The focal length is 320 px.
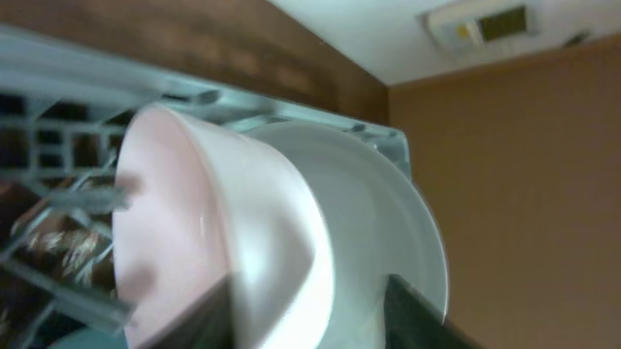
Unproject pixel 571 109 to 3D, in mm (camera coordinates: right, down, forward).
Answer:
(431, -106, 509)

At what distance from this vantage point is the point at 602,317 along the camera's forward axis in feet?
1.542

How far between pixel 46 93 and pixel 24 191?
7.0 cm

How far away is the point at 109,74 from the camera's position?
0.130 m

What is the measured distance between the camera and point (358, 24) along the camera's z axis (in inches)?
17.26

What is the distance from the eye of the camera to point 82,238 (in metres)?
0.198

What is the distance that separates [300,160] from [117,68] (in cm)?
10.7

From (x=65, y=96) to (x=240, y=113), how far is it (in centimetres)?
9.4

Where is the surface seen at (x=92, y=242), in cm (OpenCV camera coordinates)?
(-13.8, 4.4, 20.0)

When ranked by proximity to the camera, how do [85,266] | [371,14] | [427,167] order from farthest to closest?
[427,167] → [371,14] → [85,266]

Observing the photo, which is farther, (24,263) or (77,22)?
(77,22)

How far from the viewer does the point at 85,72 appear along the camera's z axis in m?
0.125

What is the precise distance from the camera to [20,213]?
175 mm

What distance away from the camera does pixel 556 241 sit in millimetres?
506

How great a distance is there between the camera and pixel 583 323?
480 mm

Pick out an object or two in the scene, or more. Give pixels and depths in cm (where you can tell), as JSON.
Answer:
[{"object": "rack", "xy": [97, 58], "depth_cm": 12.5}, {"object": "plate", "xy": [377, 233], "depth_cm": 18.5}, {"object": "pinkish bowl", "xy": [214, 241]}]

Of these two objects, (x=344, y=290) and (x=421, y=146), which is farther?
(x=421, y=146)

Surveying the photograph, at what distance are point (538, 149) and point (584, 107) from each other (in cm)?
9.0
